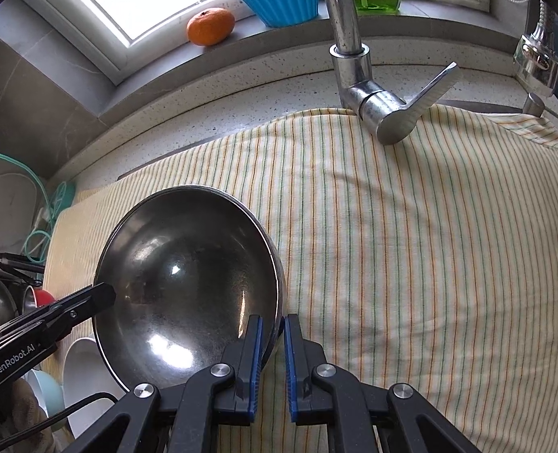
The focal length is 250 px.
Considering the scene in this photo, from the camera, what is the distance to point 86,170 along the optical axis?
1.519 ft

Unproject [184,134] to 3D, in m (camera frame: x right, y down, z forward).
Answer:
(-0.147, -0.150, 0.358)

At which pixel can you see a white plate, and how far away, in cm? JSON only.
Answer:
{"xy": [82, 364], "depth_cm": 17.4}

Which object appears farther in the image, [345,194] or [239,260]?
[345,194]

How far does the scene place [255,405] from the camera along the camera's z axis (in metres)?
0.06

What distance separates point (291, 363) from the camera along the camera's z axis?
0.259 feet

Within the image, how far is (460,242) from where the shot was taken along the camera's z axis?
15.5cm

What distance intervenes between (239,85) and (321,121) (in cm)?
19.1

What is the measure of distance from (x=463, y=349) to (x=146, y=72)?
586 millimetres

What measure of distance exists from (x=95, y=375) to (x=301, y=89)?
1.445 ft

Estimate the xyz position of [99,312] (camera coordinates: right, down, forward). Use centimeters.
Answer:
(-13.2, 5.9, 13.9)

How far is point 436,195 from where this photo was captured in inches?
6.79

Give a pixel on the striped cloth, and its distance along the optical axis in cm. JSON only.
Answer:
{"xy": [412, 259], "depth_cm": 16.3}

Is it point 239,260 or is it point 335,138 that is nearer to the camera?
point 239,260

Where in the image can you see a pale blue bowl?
[45,388]

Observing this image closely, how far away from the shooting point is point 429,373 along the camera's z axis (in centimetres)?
12.9

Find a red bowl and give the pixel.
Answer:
(43,298)

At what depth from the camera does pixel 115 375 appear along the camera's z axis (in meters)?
0.12

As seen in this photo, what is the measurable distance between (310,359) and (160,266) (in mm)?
135

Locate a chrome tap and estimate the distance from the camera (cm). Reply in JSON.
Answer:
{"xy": [369, 85], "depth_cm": 18.7}

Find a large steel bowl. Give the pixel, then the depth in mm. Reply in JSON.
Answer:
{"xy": [186, 291], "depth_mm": 164}

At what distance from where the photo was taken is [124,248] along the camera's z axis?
163mm

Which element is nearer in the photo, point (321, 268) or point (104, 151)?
point (321, 268)
